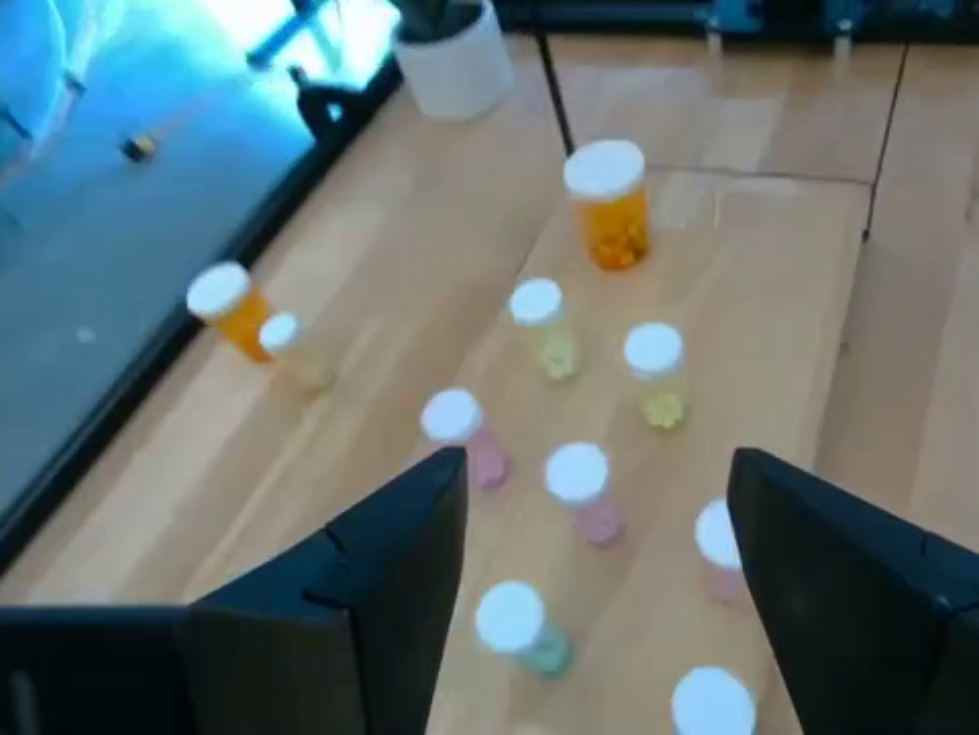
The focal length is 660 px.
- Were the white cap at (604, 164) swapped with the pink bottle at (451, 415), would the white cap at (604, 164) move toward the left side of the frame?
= yes
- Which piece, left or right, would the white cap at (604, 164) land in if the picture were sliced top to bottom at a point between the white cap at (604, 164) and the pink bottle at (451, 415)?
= right
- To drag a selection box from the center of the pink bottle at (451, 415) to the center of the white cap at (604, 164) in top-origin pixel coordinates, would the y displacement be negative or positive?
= negative
